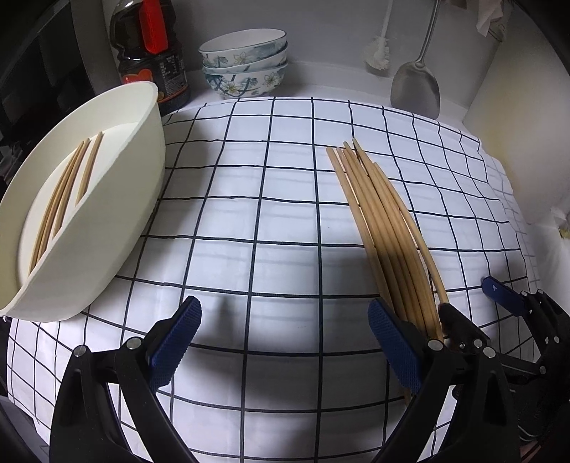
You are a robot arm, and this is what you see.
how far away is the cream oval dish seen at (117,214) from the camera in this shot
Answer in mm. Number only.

107

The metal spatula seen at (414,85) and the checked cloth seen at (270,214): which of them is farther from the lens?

metal spatula

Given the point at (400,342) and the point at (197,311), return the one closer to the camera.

point at (400,342)

